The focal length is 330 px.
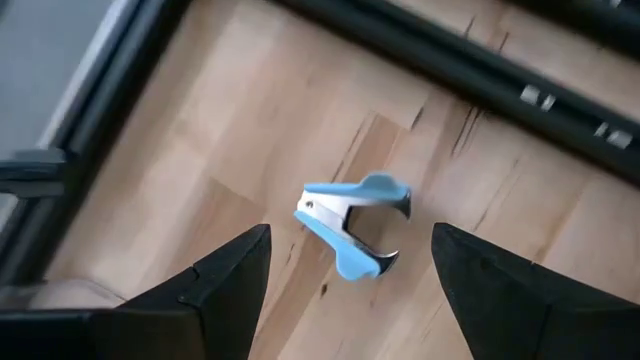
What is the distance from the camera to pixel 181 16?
0.598ft

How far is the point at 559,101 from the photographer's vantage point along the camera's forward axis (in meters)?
0.147

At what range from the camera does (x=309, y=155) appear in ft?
0.575

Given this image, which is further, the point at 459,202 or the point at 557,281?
the point at 459,202

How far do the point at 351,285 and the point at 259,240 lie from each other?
95mm

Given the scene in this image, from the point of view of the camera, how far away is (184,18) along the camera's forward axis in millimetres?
183

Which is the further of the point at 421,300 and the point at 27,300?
the point at 27,300

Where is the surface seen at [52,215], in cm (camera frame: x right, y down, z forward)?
(-14.9, 1.9, 17.5)

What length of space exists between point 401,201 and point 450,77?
0.064m

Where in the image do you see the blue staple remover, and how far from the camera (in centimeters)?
[352,238], 15.2 centimeters

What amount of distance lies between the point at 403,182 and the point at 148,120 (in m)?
0.147

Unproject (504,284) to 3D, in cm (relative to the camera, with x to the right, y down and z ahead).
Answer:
(3.9, 2.3, 7.1)

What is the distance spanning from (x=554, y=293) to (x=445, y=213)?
106 mm

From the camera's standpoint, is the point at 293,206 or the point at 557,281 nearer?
the point at 557,281

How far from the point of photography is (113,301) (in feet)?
0.607

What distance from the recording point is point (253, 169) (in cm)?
17.8

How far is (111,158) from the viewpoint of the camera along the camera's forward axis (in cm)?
18.7

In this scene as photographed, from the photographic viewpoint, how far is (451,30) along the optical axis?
0.499ft
